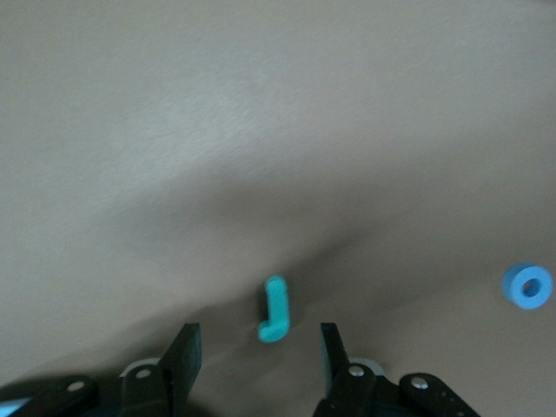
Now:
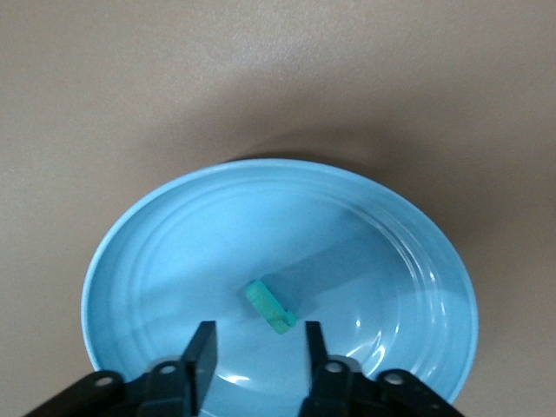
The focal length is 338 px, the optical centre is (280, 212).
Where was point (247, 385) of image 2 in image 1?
out of view
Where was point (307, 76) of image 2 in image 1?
[93, 307]
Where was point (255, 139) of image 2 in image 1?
[46, 359]
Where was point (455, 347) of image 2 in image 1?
out of view
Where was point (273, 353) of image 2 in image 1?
out of view
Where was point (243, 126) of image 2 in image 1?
[34, 349]
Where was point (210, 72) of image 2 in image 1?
[0, 305]
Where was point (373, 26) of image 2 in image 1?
[146, 268]
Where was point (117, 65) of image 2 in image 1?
out of view
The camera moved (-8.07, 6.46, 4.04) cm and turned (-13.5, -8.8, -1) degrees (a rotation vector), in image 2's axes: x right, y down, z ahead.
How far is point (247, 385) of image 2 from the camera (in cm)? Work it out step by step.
Match in image 1: out of view, so can't triangulate
Depth by eye ≈ 20.8 cm
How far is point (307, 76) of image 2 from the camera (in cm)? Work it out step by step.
Match in image 1: (93, 307)
Lens distortion: small
Without the rotation = (93, 307) rotated by (13.5, 8.8, 1) degrees = (160, 219)
Parallax in x = 160 − 307 = -147 px
Pixels from centre = 160 − 280 = -120 px
Depth = (focal length × move right − pixels from centre × move ahead) / parallax = (338 × (-8.07) − (-120) × 4.04) / (-147) = (-2727.66 − (-484.8)) / (-147) = -2242.86 / (-147) = 15.3 cm
